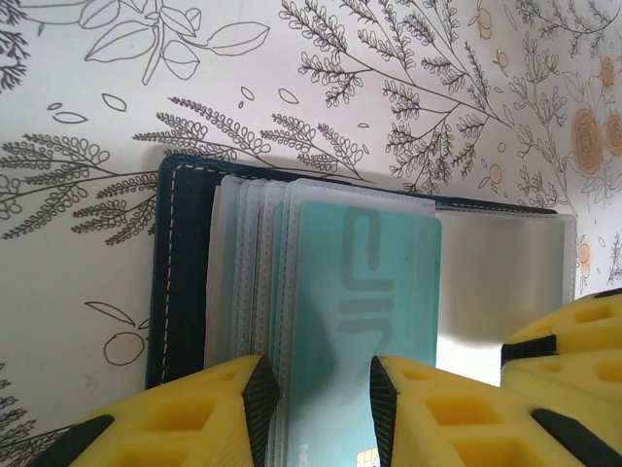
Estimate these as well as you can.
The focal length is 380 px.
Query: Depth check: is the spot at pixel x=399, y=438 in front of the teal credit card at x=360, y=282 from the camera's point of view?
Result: yes
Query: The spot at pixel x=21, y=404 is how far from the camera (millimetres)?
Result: 79 millimetres from the camera.
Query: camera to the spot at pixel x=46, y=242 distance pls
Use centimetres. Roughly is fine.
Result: 8 centimetres or so.
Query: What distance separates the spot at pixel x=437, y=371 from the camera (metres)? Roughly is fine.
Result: The camera is 0.08 metres from the spot at pixel x=437, y=371.
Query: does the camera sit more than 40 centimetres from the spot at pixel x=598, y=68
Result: no
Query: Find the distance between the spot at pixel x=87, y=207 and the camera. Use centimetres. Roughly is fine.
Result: 9 centimetres, roughly.
